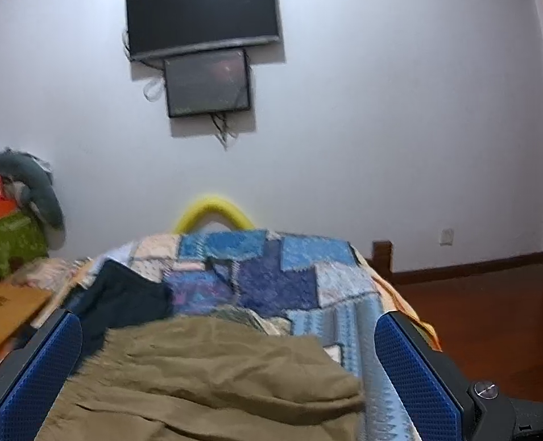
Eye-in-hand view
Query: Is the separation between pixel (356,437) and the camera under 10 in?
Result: No.
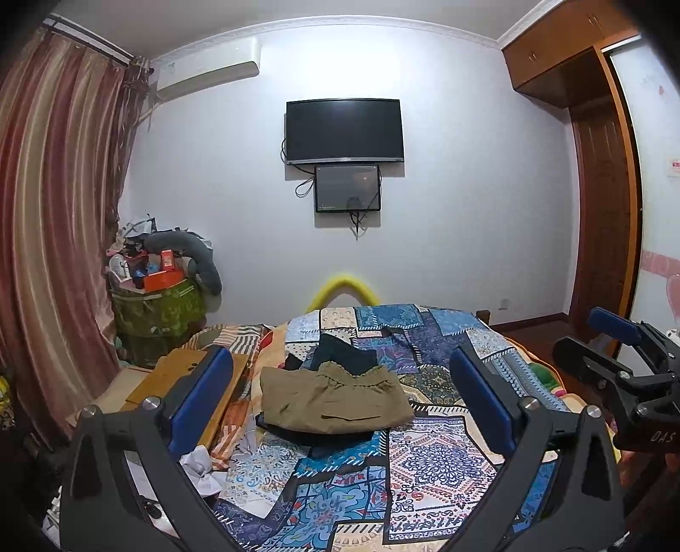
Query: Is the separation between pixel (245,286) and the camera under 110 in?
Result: Yes.
